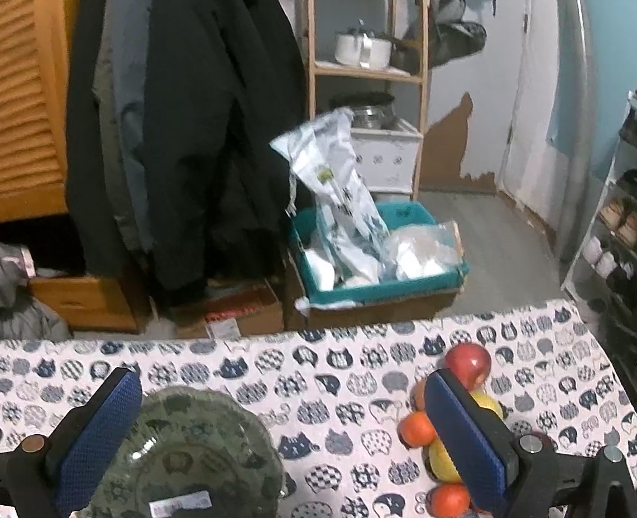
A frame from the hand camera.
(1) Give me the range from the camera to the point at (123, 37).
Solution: 0.431 meters
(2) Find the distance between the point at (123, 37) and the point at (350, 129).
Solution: 0.492 meters
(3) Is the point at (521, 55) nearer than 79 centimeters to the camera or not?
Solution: no
